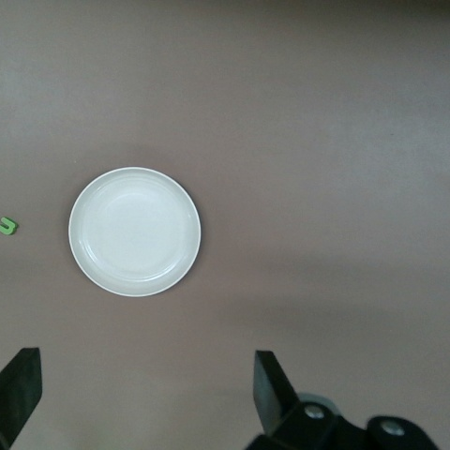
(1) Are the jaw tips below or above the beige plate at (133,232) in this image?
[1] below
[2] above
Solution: 1
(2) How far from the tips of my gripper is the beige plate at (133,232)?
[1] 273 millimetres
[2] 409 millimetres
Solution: 2
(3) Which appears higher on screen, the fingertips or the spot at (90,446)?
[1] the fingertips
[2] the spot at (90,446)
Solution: 1
